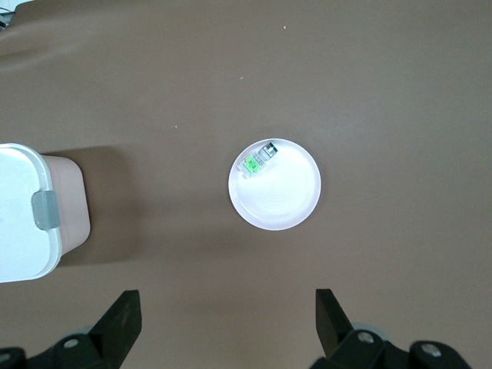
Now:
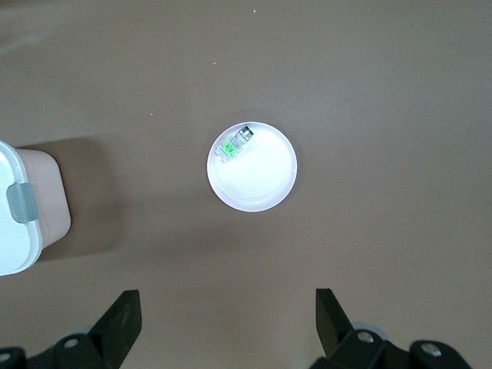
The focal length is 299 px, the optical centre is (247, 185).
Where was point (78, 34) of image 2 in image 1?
[109, 45]
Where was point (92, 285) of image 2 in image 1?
[107, 294]
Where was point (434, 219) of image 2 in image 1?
[465, 248]
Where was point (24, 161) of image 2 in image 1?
[50, 168]
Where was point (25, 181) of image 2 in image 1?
[50, 188]
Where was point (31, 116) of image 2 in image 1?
[59, 123]
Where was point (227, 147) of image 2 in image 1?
[250, 163]
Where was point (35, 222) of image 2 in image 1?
[57, 229]
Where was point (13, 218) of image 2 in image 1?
[36, 225]
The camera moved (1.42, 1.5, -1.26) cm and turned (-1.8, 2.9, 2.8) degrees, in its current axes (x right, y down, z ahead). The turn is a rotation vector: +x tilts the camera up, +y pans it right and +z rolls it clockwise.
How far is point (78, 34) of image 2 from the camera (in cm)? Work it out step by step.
In image 1: (109, 45)
Lens distortion: small
With the camera's turn undone = (109, 45) rotated by (1.8, -2.9, -2.8) degrees = (81, 37)
Shift in x = 81 - 78 = 3 px, too small to triangulate
Estimated depth: about 60.4 cm
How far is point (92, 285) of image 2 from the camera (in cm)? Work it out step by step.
In image 1: (107, 294)
Lens distortion: small
With the camera's turn undone = (107, 294) rotated by (1.8, -2.9, -2.8) degrees = (95, 293)
Shift in y = 293 - 285 = 8 px, too small to triangulate
Estimated depth: about 67.3 cm
